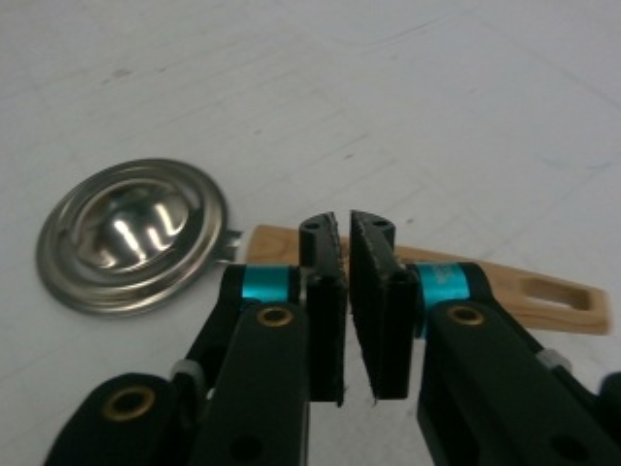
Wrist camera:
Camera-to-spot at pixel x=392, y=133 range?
20.8 cm
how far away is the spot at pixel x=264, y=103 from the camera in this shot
21.3 cm
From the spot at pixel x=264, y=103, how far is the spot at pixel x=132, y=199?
8.4 cm
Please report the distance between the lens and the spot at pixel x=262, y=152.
19.4 cm
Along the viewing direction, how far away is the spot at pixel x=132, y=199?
16.7 cm
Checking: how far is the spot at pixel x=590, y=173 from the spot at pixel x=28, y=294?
24.6 cm
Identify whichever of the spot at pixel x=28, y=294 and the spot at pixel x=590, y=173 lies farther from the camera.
the spot at pixel x=590, y=173
